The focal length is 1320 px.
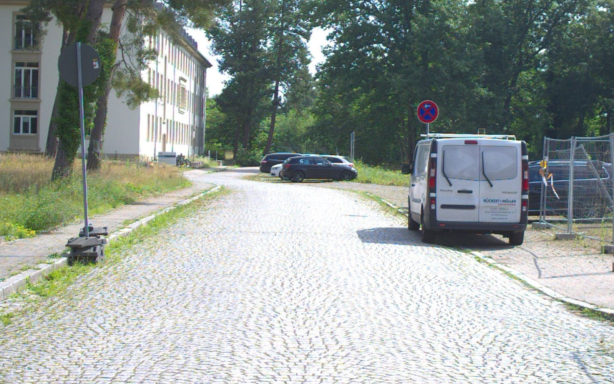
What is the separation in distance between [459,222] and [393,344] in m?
12.9

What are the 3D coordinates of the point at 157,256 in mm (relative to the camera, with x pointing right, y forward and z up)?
(-2142, 18837, -909)

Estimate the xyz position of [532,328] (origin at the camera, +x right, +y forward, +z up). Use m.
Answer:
(2.11, 12.26, -1.27)

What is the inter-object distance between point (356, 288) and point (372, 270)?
7.37 ft

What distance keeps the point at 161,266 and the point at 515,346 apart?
694 cm

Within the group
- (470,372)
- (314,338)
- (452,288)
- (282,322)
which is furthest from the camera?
(452,288)

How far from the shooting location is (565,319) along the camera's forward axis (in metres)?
13.2

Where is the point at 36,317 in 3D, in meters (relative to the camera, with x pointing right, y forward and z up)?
(-2.50, 12.19, -1.15)

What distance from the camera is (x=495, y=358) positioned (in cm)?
1026

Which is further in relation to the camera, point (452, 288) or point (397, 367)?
point (452, 288)

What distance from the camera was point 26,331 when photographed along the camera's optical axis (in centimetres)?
1122

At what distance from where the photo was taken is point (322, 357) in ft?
32.6

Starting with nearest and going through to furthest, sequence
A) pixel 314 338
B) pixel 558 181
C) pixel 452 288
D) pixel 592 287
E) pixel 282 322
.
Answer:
pixel 314 338
pixel 282 322
pixel 452 288
pixel 592 287
pixel 558 181

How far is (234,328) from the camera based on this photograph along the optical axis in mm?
11255

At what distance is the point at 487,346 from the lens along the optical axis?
10.9m

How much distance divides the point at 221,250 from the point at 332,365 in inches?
404

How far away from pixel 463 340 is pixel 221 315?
2.33 m

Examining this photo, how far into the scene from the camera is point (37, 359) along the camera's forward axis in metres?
9.59

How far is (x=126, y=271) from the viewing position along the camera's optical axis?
16.3m

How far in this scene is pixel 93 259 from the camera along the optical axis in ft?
58.6

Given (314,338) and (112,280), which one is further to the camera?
(112,280)

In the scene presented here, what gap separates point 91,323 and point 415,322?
9.73 ft

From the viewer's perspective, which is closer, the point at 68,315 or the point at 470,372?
the point at 470,372
